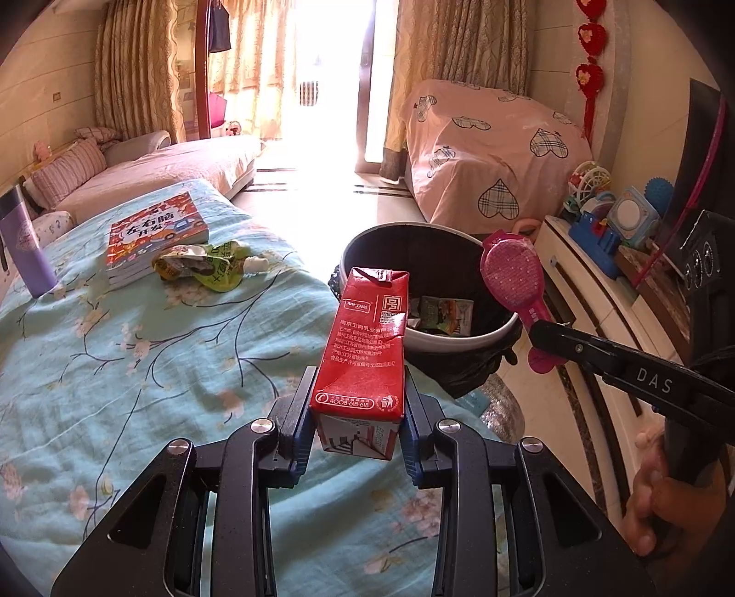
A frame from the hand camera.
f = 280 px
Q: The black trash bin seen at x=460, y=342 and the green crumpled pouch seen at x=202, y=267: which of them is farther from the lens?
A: green crumpled pouch
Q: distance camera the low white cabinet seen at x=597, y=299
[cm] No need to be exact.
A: 70
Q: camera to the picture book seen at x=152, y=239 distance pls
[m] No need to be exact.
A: 0.31
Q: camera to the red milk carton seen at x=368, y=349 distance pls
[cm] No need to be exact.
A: 11
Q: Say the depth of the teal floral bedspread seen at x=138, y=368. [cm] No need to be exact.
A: 20
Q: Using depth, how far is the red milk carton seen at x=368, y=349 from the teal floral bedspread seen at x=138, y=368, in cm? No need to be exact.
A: 23
